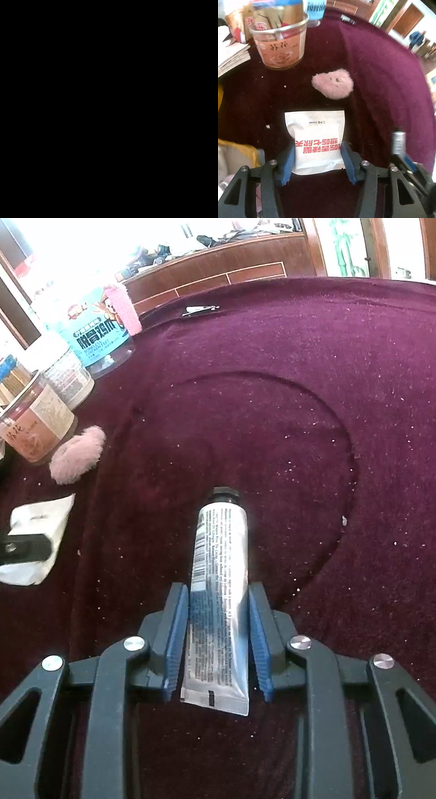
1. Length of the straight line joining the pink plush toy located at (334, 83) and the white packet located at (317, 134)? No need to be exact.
Looks like 0.08 metres.
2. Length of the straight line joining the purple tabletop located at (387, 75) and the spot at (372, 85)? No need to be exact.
Looks like 0.08 metres.
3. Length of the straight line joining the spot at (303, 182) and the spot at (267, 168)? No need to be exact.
Looks like 0.08 metres.
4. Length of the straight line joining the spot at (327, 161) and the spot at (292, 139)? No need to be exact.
Looks like 0.05 metres.
